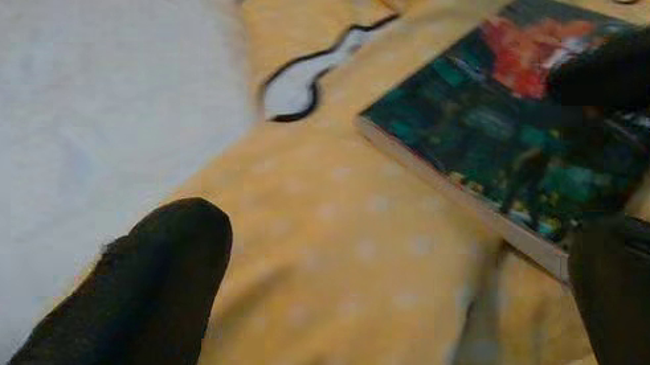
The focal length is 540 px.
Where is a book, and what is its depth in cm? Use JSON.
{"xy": [539, 167], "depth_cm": 28.2}
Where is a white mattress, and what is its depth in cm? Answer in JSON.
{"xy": [86, 74], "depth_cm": 50.1}
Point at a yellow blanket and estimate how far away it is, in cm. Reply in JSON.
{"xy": [339, 341], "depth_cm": 24.6}
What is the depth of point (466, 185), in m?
0.27
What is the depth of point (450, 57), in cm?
33.8
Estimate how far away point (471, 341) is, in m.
0.26
